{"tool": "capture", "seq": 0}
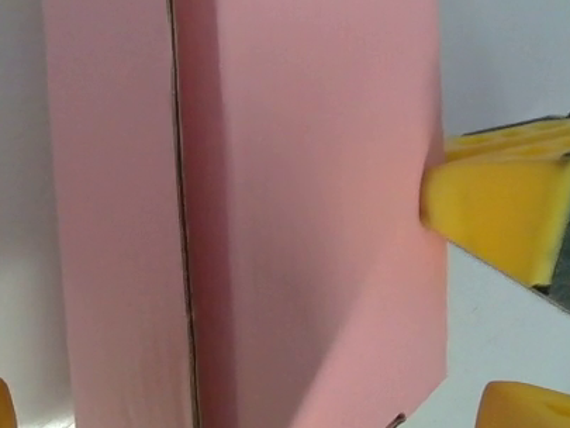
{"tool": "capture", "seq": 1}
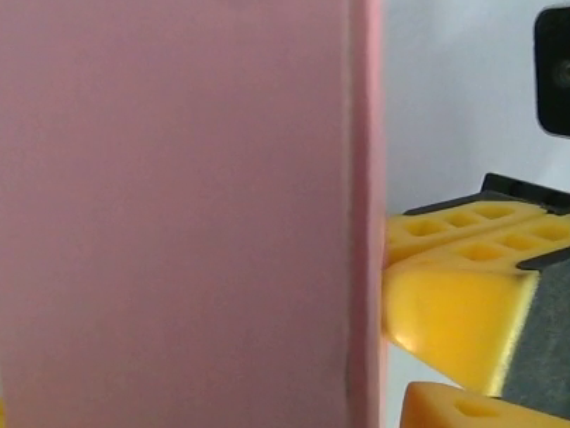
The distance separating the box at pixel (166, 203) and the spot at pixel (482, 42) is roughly 0.297 m.
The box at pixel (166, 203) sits 0.055 m from the camera.
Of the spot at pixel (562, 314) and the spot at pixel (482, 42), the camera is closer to the spot at pixel (562, 314).
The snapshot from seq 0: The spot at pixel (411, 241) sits 0.154 m from the camera.
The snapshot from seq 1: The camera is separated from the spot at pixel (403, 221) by 0.183 m.
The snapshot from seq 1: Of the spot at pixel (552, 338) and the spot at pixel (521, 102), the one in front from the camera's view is the spot at pixel (552, 338).
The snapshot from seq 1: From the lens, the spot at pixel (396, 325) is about 0.151 m away.
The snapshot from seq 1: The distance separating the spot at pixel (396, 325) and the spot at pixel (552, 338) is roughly 0.040 m.
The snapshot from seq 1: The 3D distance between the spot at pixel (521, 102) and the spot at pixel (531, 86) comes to 0.024 m.
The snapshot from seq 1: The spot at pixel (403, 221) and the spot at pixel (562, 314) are 0.054 m apart.
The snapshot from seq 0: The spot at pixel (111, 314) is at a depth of 0.106 m.
